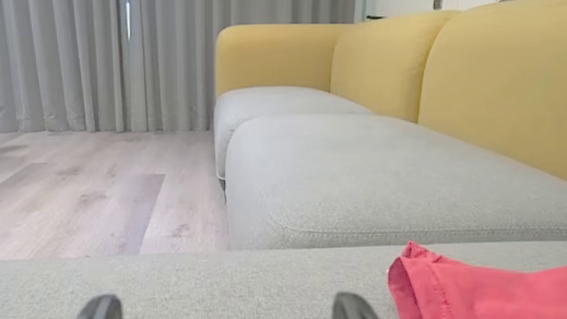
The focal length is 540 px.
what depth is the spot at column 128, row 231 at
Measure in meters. 1.668 m.
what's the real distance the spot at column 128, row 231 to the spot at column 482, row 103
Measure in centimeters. 107.2 cm.
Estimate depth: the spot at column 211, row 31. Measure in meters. 3.732 m.
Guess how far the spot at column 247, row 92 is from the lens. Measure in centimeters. 260.7 cm.
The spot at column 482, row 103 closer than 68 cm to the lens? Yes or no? No.
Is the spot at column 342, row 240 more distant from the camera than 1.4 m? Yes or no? No.
